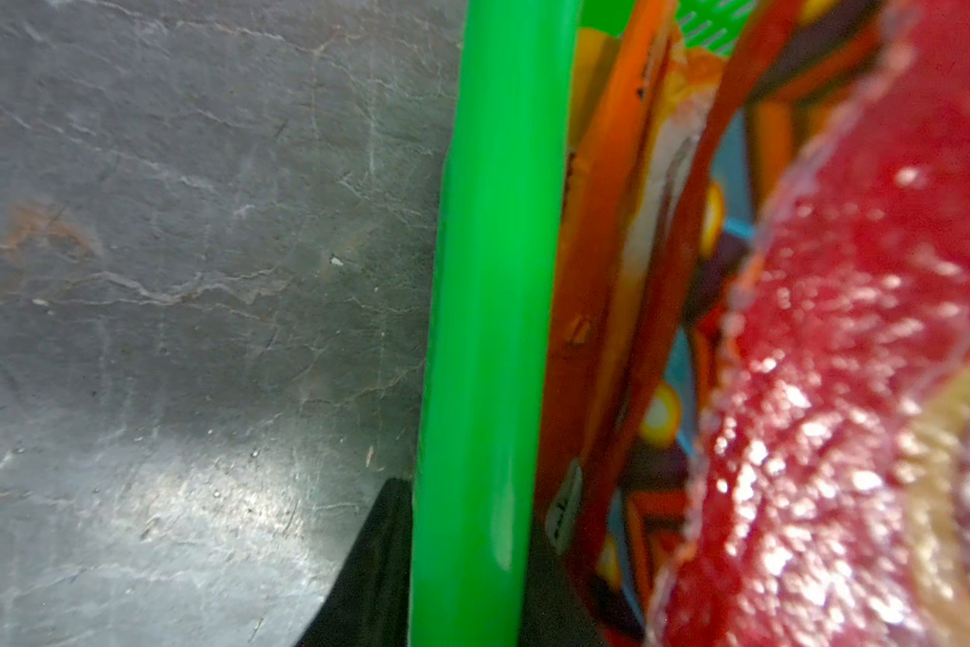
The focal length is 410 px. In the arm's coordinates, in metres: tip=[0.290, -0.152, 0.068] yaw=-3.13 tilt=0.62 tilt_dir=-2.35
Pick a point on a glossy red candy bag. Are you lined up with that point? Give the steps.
Glossy red candy bag: pixel (864, 331)
Spot straight below the gripper: (373, 416)
Offset right in the picture ≈ 0.032 m
Offset up in the picture ≈ 0.046 m
Picture right, in the arm's axes = (cos(yaw), sin(yaw)) = (cos(-3.13), sin(-3.13)) = (-1.000, -0.012)
Picture up, in the arm's axes = (-sin(yaw), cos(yaw)) = (0.012, -1.000)
Move = offset right · picture right + offset up · picture up = 0.032 · (-1.000, -0.012) + 0.046 · (0.012, -1.000) = (-0.031, -0.046) m
Goal = tip + move = (0.290, -0.152) + (-0.031, -0.046) = (0.259, -0.198) m
Length of the move = √((-0.031)² + (-0.046)²) = 0.055 m
Lined up (within 0.02 m)? 0.055 ≥ 0.02, so no
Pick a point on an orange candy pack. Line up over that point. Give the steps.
Orange candy pack: pixel (619, 174)
Spot straight below the gripper: (373, 416)
Offset right in the picture ≈ 0.047 m
Offset up in the picture ≈ 0.074 m
Picture right, in the arm's axes = (cos(yaw), sin(yaw)) = (cos(-3.13), sin(-3.13)) = (-1.000, -0.012)
Picture up, in the arm's axes = (-sin(yaw), cos(yaw)) = (0.012, -1.000)
Move = offset right · picture right + offset up · picture up = 0.047 · (-1.000, -0.012) + 0.074 · (0.012, -1.000) = (-0.046, -0.075) m
Goal = tip + move = (0.290, -0.152) + (-0.046, -0.075) = (0.244, -0.227) m
Length of the move = √((-0.046)² + (-0.075)²) = 0.088 m
Lined up before the move (within 0.02 m)? 0.088 ≥ 0.02, so no
